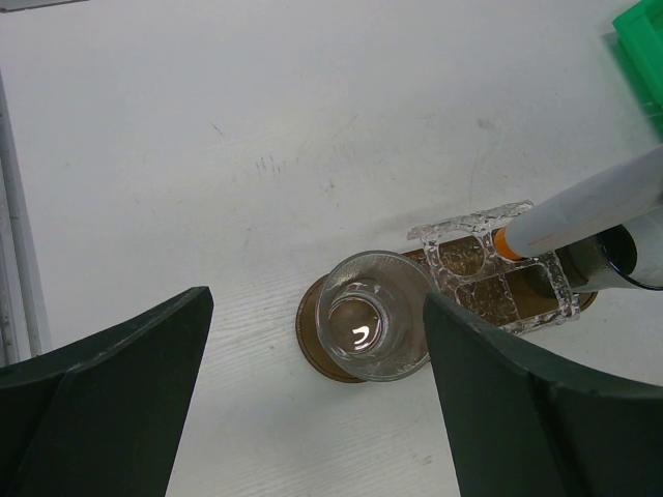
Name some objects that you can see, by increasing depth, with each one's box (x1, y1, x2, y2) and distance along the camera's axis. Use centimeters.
1. white tube: [505, 146, 663, 257], 21.0 cm
2. brown wooden tray: [295, 250, 598, 383], 31.9 cm
3. clear glass cup: [316, 251, 437, 381], 33.6 cm
4. clear glass cup: [566, 208, 663, 293], 34.3 cm

